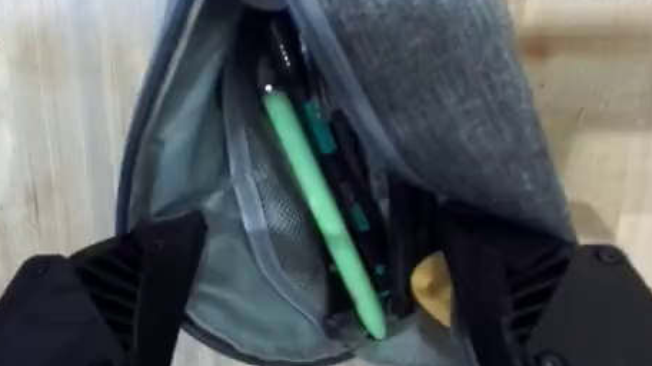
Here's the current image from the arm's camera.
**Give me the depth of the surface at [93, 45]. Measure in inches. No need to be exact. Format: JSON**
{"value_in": 10}

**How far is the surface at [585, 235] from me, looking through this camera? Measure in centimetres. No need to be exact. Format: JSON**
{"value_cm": 22}

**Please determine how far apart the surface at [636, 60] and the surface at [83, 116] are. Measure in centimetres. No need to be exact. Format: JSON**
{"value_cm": 25}

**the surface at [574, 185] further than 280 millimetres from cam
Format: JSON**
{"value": false}

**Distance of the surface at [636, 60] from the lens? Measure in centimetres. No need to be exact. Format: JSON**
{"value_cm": 19}

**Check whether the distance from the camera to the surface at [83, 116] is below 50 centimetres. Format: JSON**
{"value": true}

